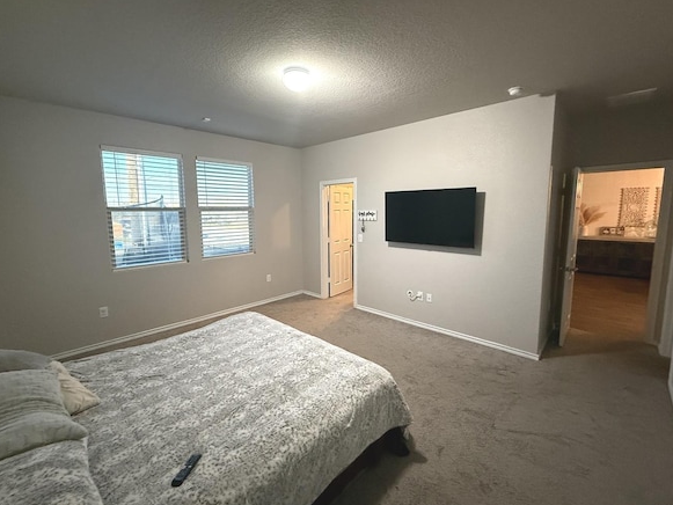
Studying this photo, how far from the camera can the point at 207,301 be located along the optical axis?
4.28 m

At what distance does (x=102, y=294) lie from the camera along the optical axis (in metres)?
3.41

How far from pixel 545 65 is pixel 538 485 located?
9.14 feet

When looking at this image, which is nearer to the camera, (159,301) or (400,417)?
(400,417)

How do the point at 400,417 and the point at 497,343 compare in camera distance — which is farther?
the point at 497,343

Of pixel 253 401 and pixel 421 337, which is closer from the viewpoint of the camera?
pixel 253 401

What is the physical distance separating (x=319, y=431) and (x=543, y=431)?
68.0 inches

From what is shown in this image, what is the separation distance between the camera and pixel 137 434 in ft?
4.48

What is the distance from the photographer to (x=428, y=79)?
2.39 m

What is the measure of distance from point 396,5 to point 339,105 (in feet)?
5.04

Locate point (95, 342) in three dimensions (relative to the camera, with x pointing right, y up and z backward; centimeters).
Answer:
(-274, -101, -339)

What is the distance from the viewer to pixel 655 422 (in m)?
2.15

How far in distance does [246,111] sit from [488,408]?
11.9 feet

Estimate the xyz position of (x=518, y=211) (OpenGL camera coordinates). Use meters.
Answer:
(1.88, 0.43, -2.99)

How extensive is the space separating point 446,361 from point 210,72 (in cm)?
339

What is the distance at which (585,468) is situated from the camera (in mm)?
1792

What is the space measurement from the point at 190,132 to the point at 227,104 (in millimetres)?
1252

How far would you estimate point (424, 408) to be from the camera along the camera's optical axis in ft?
7.73

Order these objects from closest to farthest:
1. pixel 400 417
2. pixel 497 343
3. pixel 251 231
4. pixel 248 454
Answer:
1. pixel 248 454
2. pixel 400 417
3. pixel 497 343
4. pixel 251 231

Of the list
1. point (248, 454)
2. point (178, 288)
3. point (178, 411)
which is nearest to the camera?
point (248, 454)

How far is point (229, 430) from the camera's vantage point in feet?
4.57

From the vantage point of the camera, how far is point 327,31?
1746mm

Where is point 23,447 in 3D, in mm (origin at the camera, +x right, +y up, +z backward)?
(-1139, -708, -1100)
